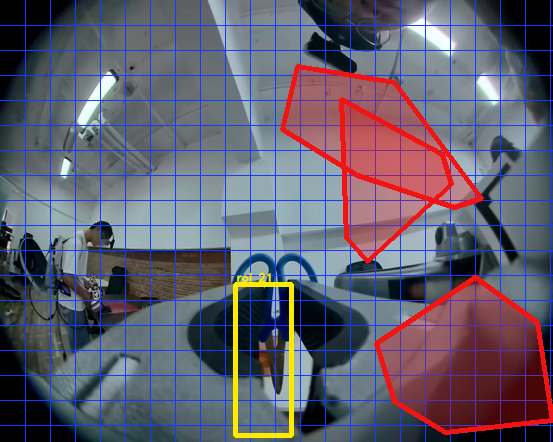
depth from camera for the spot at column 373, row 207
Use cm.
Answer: approximately 96.3 cm
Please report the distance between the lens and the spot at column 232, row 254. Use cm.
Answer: approximately 98.9 cm
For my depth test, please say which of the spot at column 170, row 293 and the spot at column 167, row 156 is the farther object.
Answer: the spot at column 167, row 156
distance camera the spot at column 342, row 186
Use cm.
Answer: approximately 107.4 cm
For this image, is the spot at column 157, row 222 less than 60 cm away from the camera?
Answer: nope
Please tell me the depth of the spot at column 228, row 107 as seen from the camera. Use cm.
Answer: approximately 65.5 cm
